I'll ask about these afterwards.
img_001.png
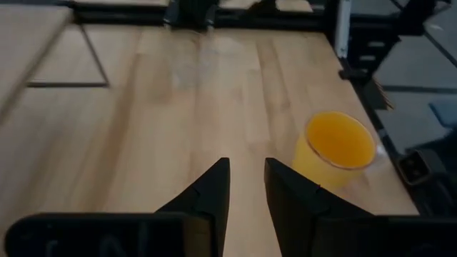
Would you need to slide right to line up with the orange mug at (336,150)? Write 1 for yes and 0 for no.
1
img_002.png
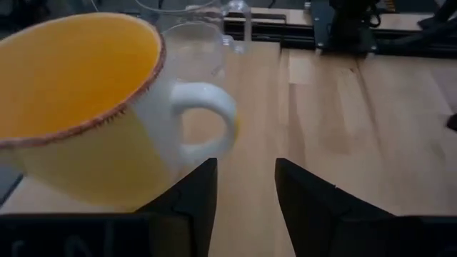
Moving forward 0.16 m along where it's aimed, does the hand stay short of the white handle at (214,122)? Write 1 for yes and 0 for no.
1
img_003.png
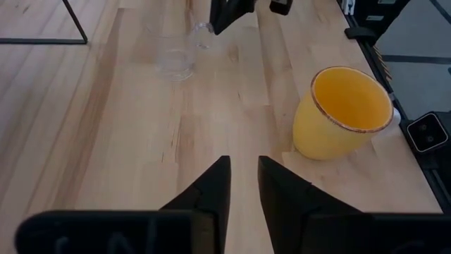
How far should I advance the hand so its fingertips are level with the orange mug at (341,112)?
~0.189 m.
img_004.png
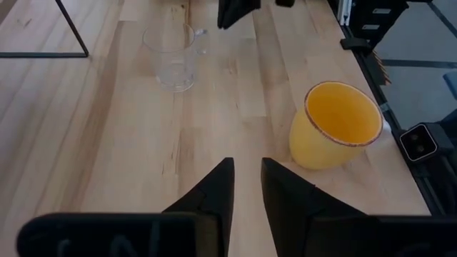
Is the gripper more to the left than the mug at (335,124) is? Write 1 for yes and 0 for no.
1
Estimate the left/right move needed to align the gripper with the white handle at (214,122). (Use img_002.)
0.039 m left.
